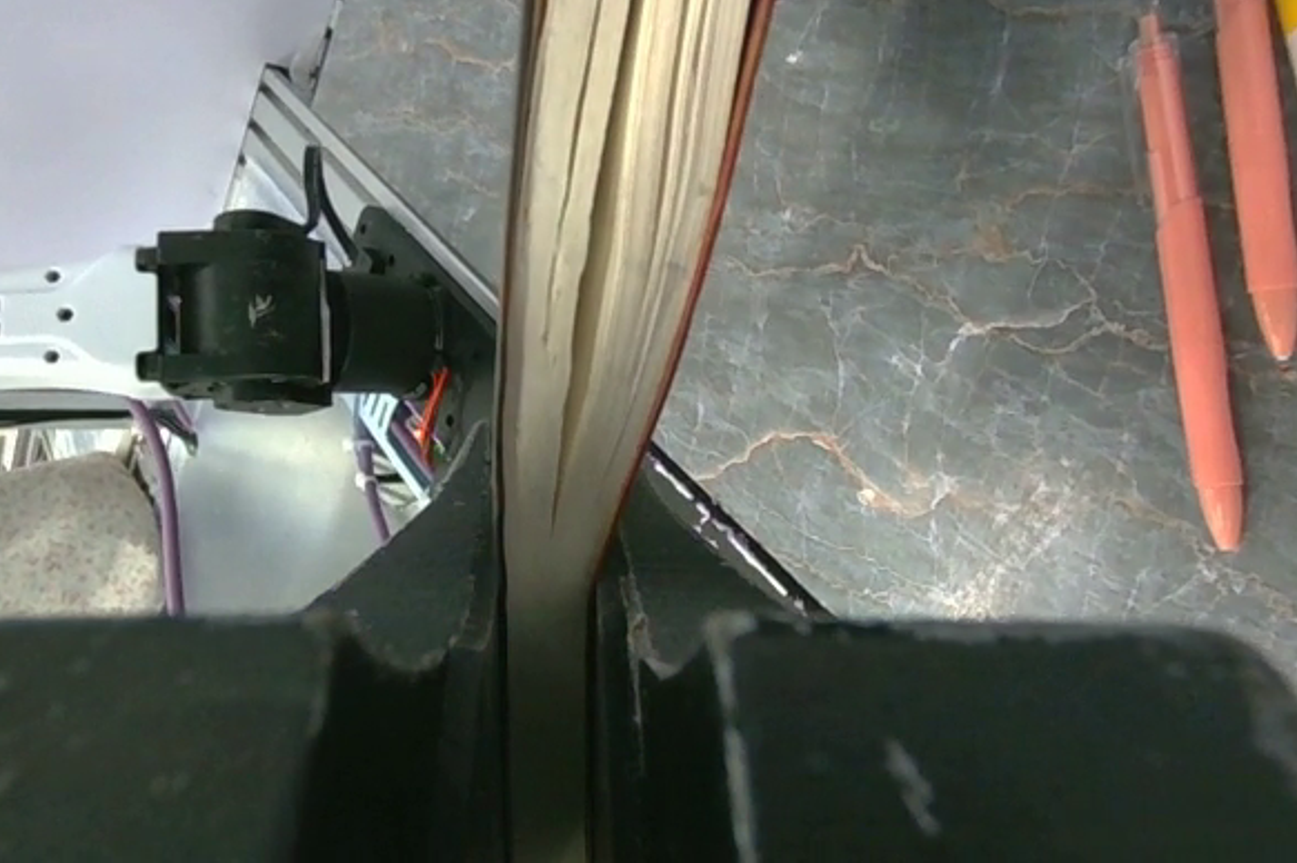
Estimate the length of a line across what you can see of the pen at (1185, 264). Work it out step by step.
Physical span: about 14.4 cm
Opposite edges: (1149, 12), (1226, 550)
Span in pixels = sqrt((1226 - 1149)^2 + (550 - 12)^2) = 543 px
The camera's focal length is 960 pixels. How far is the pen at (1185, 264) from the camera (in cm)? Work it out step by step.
Distance from the camera = focal length * physical span / span in pixels = 960 * 14.4 / 543 = 25.5 cm
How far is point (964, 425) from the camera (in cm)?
30.1
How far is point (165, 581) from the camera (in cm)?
80.0
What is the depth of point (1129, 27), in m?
0.271
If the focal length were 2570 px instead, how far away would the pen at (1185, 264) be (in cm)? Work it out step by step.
Distance from the camera = focal length * physical span / span in pixels = 2570 * 14.4 / 543 = 68.2 cm
